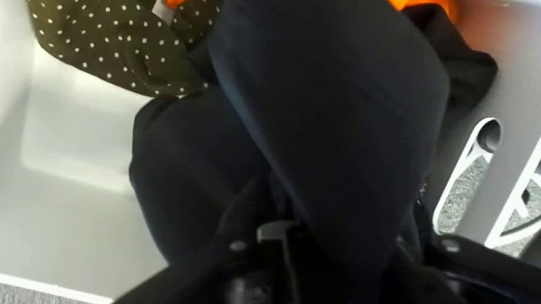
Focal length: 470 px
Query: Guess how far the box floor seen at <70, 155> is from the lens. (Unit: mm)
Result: 440 millimeters
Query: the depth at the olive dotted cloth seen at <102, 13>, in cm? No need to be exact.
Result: 36 centimeters
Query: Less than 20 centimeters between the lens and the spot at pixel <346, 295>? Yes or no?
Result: yes
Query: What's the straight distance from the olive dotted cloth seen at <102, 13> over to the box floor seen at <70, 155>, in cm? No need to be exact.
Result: 15 centimeters
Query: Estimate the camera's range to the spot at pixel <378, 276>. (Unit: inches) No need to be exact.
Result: 4 inches
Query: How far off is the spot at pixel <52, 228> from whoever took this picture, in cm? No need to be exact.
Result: 39 centimeters
